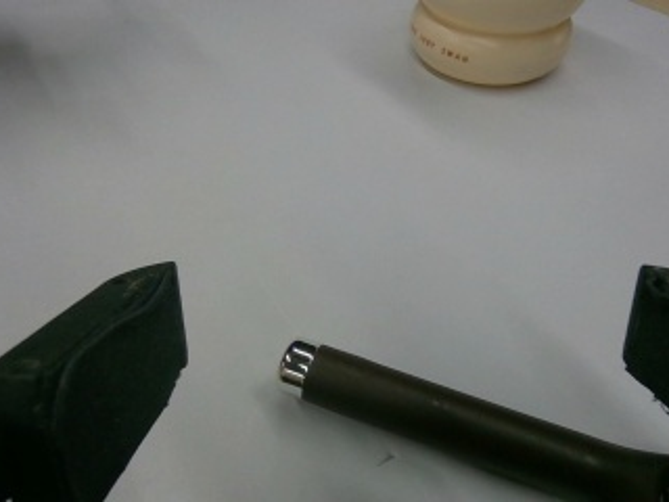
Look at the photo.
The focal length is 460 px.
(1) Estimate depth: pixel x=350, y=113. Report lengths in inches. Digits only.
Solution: 10.4
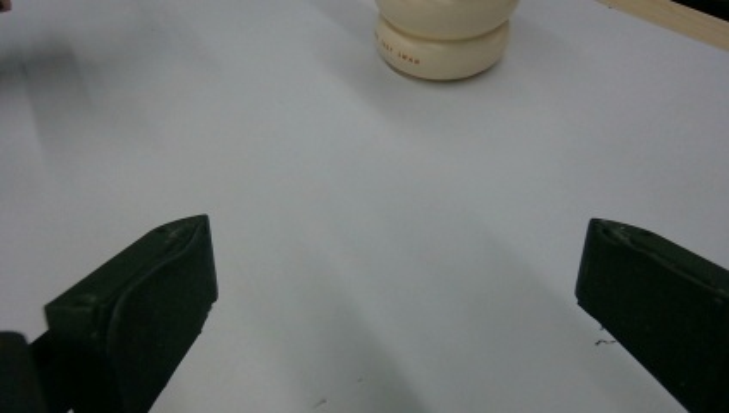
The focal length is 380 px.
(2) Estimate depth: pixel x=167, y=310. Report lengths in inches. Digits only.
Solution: 2.7
